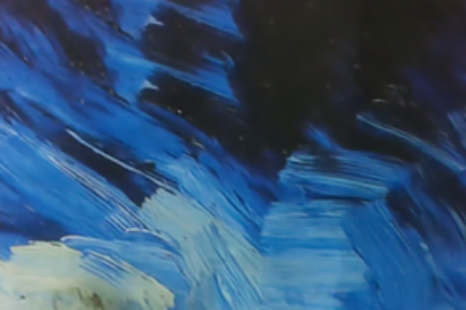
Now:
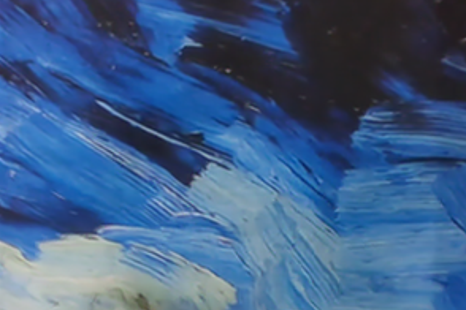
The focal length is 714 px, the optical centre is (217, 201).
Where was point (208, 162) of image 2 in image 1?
[158, 187]
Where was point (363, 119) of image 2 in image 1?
[289, 160]
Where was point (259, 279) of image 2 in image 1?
[194, 287]
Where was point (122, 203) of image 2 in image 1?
[84, 217]
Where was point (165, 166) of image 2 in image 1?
[121, 189]
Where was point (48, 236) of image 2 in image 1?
[19, 241]
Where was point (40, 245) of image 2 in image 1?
[12, 249]
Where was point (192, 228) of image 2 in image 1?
[141, 242]
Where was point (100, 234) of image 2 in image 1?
[63, 242]
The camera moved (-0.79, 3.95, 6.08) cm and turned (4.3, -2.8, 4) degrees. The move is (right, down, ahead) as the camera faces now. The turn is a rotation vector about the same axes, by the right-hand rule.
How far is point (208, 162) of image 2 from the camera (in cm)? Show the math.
Match in image 1: (158, 187)
Lens distortion: small
Without the rotation = (158, 187) rotated by (-4.3, 2.8, -4) degrees = (194, 243)
Shift in y = 243 − 162 = 81 px
Pixels from centre = 243 − 201 = 42 px
Depth = (focal length × move down − pixels from centre × move ahead) / shift = (714 × 3.95 − 42 × 6.08) / 81 = (2820.3 − 255.36) / 81 = 2564.94 / 81 = 31.7 cm
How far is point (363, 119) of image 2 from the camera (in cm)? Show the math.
Match in image 1: (289, 160)
Lens distortion: small
Without the rotation = (289, 160) rotated by (-4.3, 2.8, -4) degrees = (323, 207)
Shift in y = 207 − 119 = 88 px
Pixels from centre = 207 − 201 = 6 px
Depth = (focal length × move down − pixels from centre × move ahead) / shift = (714 × 3.95 − 6 × 6.08) / 88 = (2820.3 − 36.48) / 88 = 2783.82 / 88 = 31.6 cm
